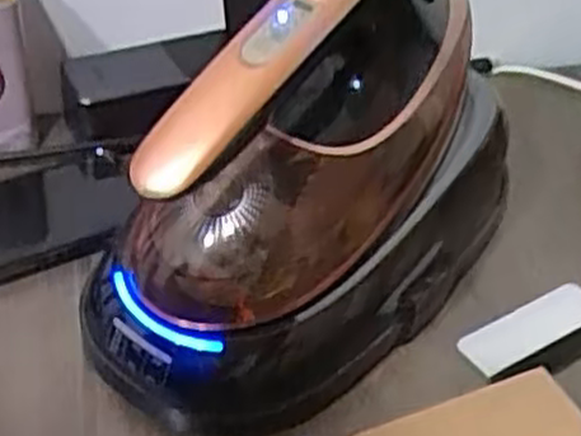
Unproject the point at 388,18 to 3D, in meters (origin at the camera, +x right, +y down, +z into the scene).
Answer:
(0.047, -0.096, 0.450)

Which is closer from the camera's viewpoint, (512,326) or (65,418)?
(65,418)

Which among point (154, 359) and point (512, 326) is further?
point (512, 326)

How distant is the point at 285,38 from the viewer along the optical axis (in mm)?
414

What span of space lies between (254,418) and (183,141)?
0.155 metres

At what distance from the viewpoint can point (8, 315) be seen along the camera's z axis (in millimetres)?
508

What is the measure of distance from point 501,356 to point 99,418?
23.3 centimetres

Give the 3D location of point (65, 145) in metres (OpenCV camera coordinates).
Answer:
(-0.151, -0.049, 0.603)

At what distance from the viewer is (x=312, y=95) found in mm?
475

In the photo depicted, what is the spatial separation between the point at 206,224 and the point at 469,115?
0.168 m

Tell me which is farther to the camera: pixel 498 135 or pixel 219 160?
pixel 498 135

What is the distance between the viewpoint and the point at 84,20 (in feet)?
2.094

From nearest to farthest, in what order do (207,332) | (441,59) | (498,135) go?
(207,332), (441,59), (498,135)

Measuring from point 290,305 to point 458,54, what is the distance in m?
0.172

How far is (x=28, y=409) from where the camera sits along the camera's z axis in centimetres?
47.3

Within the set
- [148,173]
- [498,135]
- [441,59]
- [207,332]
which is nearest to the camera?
[148,173]

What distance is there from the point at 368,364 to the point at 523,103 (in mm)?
313

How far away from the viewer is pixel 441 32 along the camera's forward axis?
1.638 ft

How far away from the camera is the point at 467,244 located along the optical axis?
1.822 ft

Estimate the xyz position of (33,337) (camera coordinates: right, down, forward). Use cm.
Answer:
(-14.4, 6.7, 49.9)

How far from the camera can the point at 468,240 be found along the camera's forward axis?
0.557m

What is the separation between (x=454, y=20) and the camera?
0.511m

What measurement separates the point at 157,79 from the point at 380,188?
0.209 m
